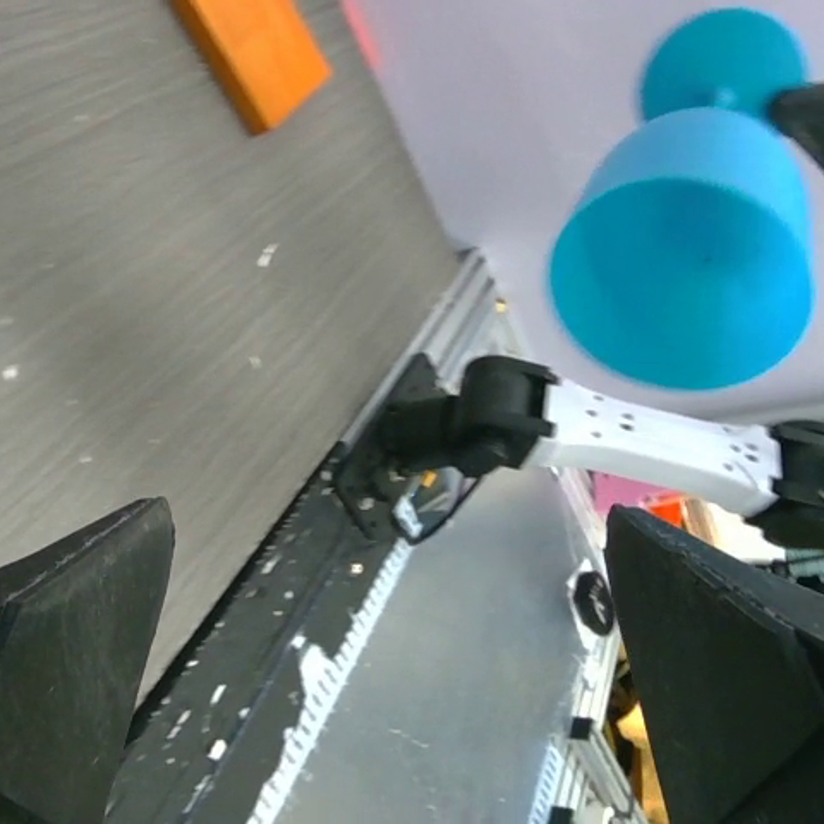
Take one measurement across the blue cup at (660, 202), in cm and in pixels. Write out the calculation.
Physical size ≈ 7.1 cm
Edges: (577, 206), (805, 196)
Size in the image = √((805 − 577)² + (206 − 196)²) = 228 px
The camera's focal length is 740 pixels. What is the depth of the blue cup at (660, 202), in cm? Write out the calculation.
Depth = focal length × physical size ÷ size in the image = 740 × 7.1 ÷ 228 = 23.0 cm
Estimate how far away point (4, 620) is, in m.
0.085
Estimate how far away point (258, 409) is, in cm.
54.3
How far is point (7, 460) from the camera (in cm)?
38.6
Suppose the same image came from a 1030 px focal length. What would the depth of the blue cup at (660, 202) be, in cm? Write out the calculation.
Depth = focal length × physical size ÷ size in the image = 1030 × 7.1 ÷ 228 = 32.1 cm
